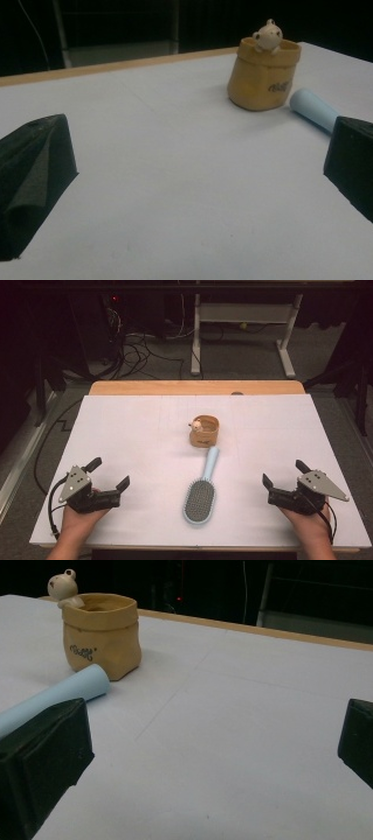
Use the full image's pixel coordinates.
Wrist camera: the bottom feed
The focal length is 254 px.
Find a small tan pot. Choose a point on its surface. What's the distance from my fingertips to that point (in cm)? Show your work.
Where the fingertips would meet: at (213, 714), depth ≈ 11.2 cm
Small tan pot: at (100, 634), depth ≈ 24.8 cm
Forward = object depth - fingertip depth = 24.8 - 11.2 = 13.6 cm
Right of the fingertips ≈ -9.9 cm
Down from the fingertips ≈ -7.1 cm
Total distance = √(forward² + right² + down²) = √(13.6² + (-9.9)² + (-7.1)²) = 18.3 cm
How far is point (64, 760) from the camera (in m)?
0.072
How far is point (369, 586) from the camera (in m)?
1.354
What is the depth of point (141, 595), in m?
1.545
